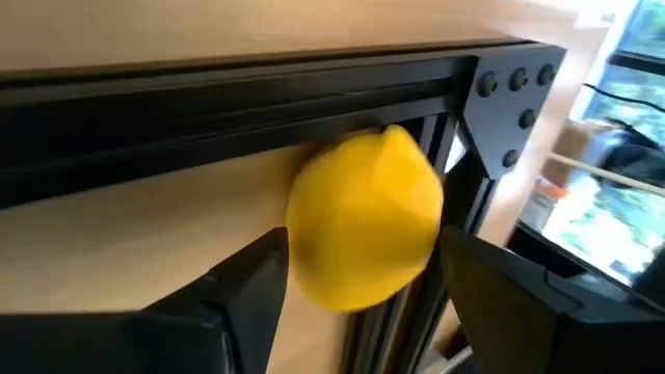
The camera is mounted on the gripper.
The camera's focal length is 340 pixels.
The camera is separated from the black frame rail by 81 mm.
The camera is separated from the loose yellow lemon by 101 mm.
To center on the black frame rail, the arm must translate left.
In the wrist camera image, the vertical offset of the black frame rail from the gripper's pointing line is 48 mm up.
